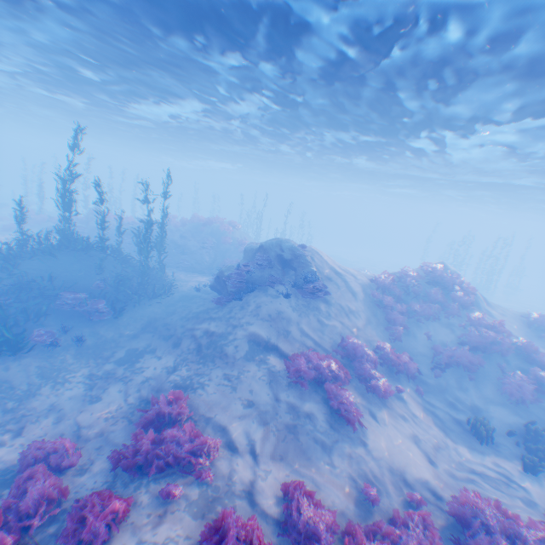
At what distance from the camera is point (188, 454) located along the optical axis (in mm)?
6754

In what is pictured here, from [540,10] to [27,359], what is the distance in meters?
20.3

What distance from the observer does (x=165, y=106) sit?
21.4 m

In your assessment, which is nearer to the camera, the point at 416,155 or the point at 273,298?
the point at 273,298

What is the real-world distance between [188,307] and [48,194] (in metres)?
83.8

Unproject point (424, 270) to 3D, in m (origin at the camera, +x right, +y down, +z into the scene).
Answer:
(9.94, -0.14, 17.81)

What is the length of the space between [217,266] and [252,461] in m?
18.2

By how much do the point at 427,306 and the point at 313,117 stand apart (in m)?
14.1

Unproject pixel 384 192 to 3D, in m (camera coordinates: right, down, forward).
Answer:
(21.23, -15.09, 51.66)

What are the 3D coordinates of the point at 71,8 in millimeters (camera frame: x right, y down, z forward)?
(-8066, -10556, 10914)

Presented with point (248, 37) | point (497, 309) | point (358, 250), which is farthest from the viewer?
point (358, 250)

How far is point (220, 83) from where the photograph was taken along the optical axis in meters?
15.4

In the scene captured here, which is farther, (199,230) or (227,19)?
(199,230)

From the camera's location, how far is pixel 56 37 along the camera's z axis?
1348 centimetres

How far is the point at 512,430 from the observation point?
10.6 meters

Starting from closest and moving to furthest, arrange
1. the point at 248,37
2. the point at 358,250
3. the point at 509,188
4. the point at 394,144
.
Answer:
the point at 248,37, the point at 394,144, the point at 509,188, the point at 358,250

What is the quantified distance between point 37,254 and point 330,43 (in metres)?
17.3

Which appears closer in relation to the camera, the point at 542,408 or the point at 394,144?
the point at 542,408

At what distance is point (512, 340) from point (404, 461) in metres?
10.2

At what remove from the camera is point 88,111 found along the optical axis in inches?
1078

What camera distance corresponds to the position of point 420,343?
14.4 m

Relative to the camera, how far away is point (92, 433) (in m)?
8.30

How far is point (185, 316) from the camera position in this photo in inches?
549
